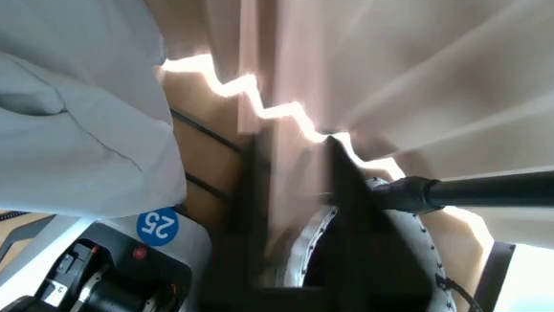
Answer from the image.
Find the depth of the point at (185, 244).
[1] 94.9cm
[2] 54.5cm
[1] 94.9cm

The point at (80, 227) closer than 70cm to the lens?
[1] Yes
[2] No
[2] No

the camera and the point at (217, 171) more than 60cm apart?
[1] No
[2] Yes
[2] Yes

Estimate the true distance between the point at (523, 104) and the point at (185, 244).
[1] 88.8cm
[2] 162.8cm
[1] 88.8cm

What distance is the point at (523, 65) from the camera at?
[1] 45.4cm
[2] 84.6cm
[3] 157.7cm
[1] 45.4cm

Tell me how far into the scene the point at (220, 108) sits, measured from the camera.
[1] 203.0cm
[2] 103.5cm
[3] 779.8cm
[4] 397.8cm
[2] 103.5cm

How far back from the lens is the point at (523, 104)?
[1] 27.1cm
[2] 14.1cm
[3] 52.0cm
[3] 52.0cm

